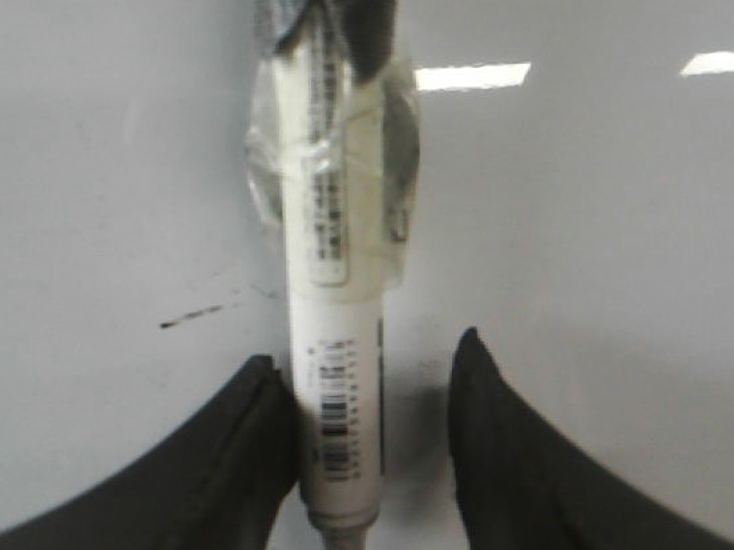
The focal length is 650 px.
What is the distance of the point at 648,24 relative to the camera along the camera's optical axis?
0.399 feet

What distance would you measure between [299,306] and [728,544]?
0.06 meters

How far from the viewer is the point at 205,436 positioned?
87mm

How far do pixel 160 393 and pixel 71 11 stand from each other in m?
0.07

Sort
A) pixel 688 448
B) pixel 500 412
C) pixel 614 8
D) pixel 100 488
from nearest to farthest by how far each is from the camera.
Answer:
1. pixel 100 488
2. pixel 500 412
3. pixel 614 8
4. pixel 688 448

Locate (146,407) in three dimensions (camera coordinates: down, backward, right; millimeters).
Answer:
(25, -126, -42)

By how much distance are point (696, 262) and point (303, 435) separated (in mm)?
86

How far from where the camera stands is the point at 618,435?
0.461 feet

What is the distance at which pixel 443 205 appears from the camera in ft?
0.41

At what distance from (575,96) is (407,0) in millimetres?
36

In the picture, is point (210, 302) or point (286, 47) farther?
point (210, 302)

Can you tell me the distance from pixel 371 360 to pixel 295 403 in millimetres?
15

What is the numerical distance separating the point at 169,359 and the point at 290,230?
42 millimetres

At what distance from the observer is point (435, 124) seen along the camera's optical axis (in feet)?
0.40

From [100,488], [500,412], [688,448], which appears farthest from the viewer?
[688,448]

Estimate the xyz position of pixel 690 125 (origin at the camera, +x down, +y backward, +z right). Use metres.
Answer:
(-0.029, -0.127, 0.063)

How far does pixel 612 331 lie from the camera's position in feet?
0.44

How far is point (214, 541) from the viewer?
0.08 m

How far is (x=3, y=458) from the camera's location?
0.12 meters

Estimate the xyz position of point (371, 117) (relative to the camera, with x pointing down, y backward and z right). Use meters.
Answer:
(-0.023, -0.093, 0.001)

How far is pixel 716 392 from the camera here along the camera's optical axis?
0.14 meters

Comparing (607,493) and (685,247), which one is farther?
(685,247)

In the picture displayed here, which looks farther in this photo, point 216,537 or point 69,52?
point 69,52
